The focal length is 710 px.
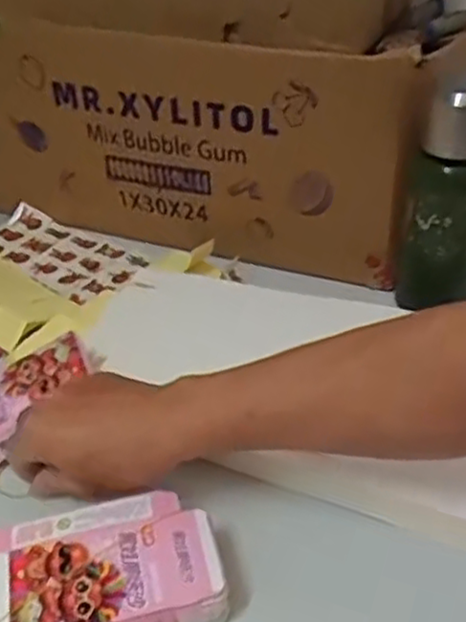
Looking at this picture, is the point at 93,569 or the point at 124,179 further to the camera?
the point at 124,179

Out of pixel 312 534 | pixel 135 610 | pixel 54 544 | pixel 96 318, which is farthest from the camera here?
pixel 96 318

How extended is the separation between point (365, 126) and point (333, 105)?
3.4 centimetres

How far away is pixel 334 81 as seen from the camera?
0.628 m

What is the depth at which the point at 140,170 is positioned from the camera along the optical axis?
763 millimetres

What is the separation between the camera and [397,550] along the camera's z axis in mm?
497

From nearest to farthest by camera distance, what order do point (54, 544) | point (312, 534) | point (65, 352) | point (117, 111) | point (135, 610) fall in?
point (135, 610), point (54, 544), point (312, 534), point (65, 352), point (117, 111)

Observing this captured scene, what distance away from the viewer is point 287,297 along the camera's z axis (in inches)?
26.20

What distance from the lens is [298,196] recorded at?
0.715m

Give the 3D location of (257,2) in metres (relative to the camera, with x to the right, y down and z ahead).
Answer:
(0.024, -0.268, 0.641)

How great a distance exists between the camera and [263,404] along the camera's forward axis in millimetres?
403

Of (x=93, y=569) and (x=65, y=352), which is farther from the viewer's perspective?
(x=65, y=352)

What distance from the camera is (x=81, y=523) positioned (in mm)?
439

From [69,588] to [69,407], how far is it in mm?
112

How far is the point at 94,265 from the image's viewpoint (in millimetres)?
784

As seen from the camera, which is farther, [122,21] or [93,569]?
[122,21]

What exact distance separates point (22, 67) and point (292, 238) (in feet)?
1.050

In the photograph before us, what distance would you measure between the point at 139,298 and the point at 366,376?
336mm

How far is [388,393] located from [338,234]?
0.375 meters

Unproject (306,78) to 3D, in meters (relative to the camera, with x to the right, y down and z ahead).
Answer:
(0.067, -0.204, 0.639)

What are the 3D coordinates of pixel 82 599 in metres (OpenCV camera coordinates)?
(-0.085, 0.163, 0.398)

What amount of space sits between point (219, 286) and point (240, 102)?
171 mm

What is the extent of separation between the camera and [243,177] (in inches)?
28.40
